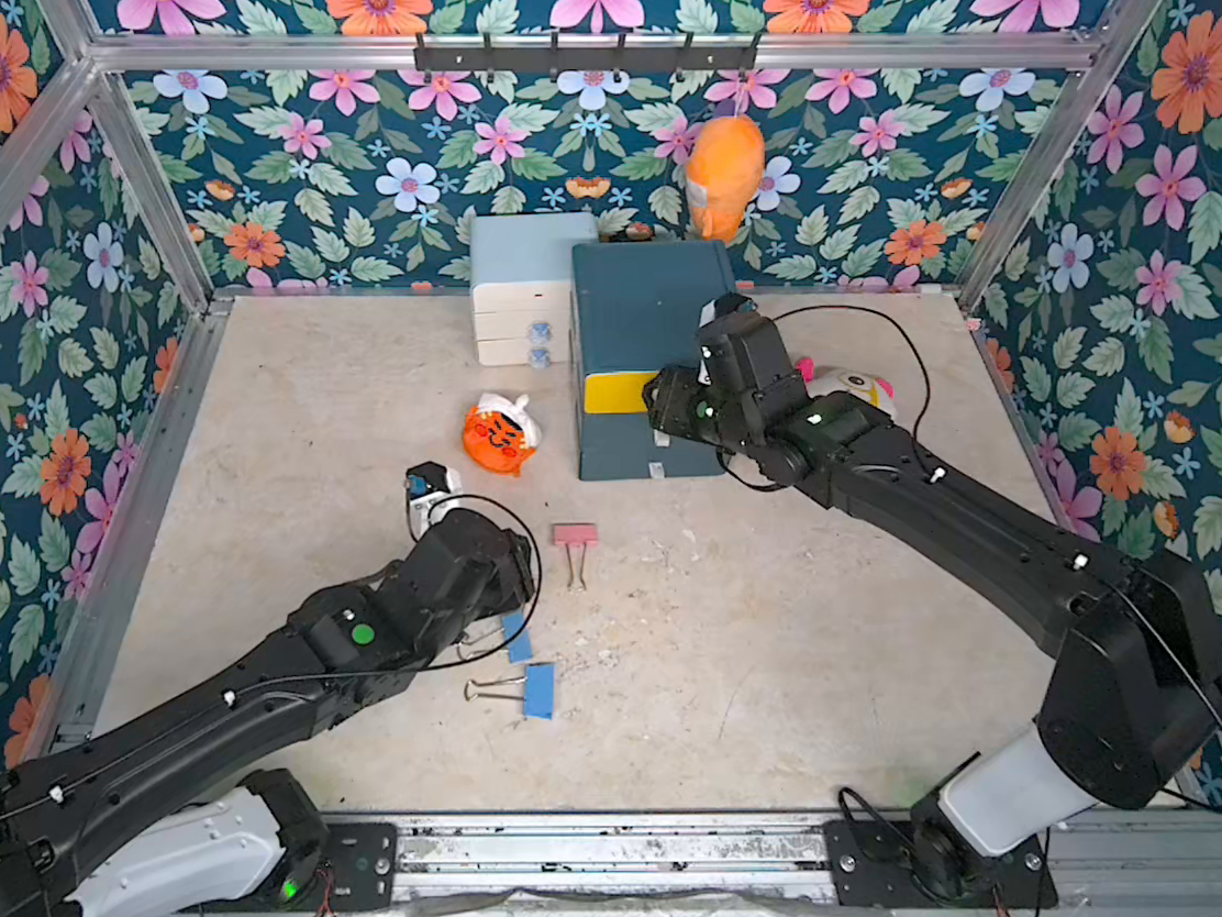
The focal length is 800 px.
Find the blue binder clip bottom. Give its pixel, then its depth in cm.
(540, 696), 85.0 cm
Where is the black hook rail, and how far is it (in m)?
(485, 59), 0.939 m
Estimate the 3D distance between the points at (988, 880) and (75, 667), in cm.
95.0
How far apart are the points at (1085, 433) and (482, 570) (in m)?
0.842
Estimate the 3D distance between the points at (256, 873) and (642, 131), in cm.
89.7
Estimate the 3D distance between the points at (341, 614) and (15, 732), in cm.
54.8
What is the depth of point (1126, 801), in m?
0.461
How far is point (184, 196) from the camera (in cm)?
113.6
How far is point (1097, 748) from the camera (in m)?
0.460
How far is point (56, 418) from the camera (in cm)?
94.3
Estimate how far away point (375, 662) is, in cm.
54.8
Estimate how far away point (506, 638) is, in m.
0.895
